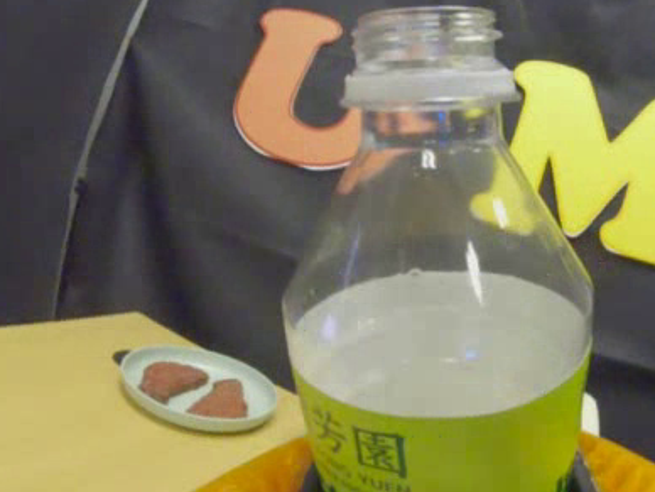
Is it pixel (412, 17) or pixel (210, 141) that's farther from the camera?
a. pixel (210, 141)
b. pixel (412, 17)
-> a
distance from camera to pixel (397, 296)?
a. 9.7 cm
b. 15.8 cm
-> a
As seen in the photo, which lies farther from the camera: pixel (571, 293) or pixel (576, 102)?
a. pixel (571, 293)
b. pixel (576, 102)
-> b
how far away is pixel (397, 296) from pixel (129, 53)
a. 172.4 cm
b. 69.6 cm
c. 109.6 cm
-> c
